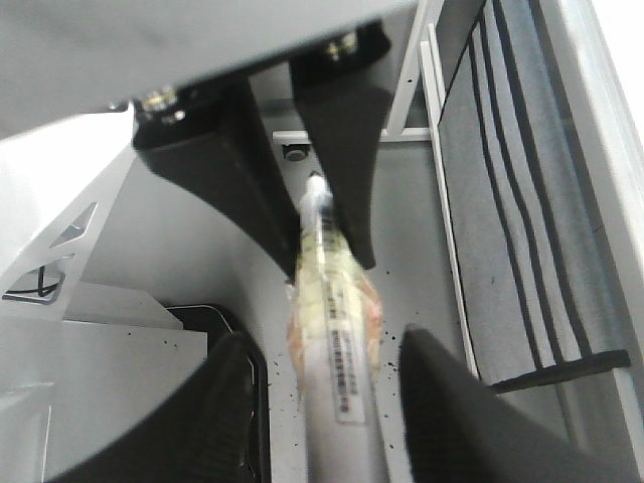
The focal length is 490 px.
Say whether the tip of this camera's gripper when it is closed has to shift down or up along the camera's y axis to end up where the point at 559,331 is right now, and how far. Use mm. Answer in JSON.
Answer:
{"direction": "down", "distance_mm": 50}

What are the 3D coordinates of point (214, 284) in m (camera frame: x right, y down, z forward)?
(-0.248, 0.118, 1.097)

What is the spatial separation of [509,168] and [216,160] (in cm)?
42.5

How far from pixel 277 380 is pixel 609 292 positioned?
780 millimetres

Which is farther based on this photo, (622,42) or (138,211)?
(138,211)

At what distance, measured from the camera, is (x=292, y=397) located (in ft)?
3.308

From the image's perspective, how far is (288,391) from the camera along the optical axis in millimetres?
1012

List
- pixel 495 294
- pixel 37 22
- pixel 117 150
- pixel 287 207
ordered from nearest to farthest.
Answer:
pixel 37 22 < pixel 287 207 < pixel 117 150 < pixel 495 294

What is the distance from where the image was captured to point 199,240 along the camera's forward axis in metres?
1.136

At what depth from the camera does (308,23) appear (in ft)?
0.218

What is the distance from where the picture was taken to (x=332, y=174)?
0.120m

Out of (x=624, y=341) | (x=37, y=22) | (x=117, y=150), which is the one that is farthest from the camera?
(x=117, y=150)

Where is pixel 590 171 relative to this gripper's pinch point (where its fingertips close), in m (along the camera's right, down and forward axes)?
(0.171, -0.071, 0.206)

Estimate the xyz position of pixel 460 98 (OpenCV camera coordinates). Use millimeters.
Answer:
(170, -169, 628)

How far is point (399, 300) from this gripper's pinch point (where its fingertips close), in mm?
989

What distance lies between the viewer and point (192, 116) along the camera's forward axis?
102mm

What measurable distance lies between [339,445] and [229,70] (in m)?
0.072

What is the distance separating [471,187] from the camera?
0.591 meters

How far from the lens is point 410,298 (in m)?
1.087

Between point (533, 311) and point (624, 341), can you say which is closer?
point (624, 341)

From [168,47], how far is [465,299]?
0.618 m

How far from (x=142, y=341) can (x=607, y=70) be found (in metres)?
0.606

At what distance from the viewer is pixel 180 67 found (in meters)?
0.070

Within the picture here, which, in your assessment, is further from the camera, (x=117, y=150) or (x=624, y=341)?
(x=117, y=150)

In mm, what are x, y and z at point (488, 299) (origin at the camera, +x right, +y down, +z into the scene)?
(181, 76, 551)

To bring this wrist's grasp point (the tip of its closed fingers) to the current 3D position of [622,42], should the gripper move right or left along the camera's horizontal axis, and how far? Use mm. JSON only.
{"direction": "right", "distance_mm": 175}
